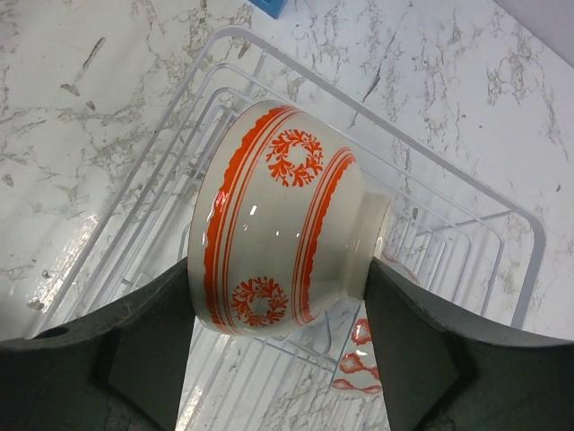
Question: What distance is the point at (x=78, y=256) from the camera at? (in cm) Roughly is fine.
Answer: 29 centimetres

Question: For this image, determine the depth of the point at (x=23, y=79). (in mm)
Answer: 293 millimetres

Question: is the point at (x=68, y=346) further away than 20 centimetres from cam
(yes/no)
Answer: no

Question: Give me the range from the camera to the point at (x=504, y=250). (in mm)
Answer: 421 millimetres

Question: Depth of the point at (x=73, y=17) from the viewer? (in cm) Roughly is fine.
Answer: 31 centimetres

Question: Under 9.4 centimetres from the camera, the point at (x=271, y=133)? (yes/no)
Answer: no

